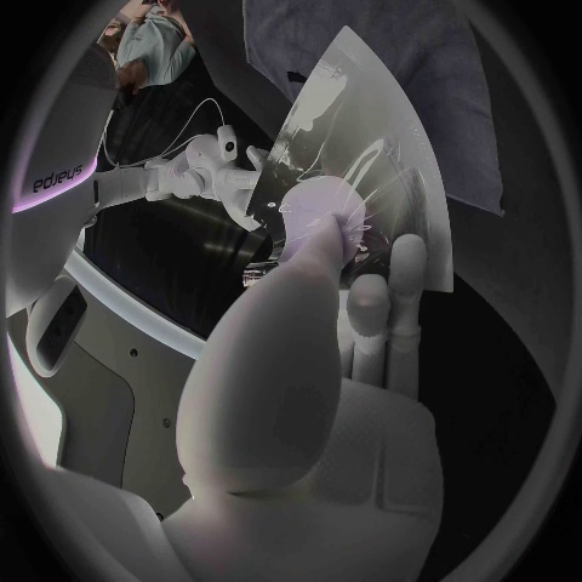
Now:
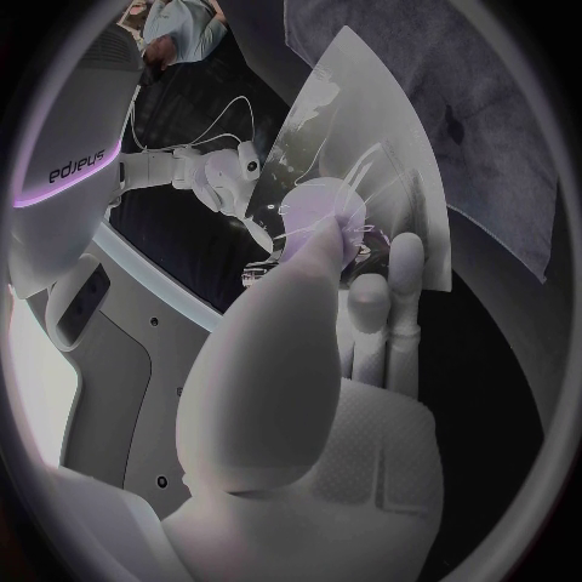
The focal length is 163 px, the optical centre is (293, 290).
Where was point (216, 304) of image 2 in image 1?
[197, 330]
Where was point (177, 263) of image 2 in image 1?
[154, 291]
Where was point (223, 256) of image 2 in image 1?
[200, 279]
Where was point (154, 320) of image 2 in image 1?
[133, 351]
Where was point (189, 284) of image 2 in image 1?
[167, 311]
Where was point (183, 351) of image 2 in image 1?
[166, 380]
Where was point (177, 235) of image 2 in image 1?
[152, 262]
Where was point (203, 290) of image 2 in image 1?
[181, 316]
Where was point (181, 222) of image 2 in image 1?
[155, 248]
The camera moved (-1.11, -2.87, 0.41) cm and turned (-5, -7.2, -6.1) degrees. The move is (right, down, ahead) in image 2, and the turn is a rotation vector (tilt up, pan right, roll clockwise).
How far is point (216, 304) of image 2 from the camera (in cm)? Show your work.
Match in image 1: (197, 330)
Lens distortion: too large to triangulate
Depth by eye ≈ 167.7 cm
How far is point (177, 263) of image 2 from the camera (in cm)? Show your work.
Match in image 1: (154, 291)
Lens distortion: too large to triangulate
Depth by eye ≈ 140.8 cm
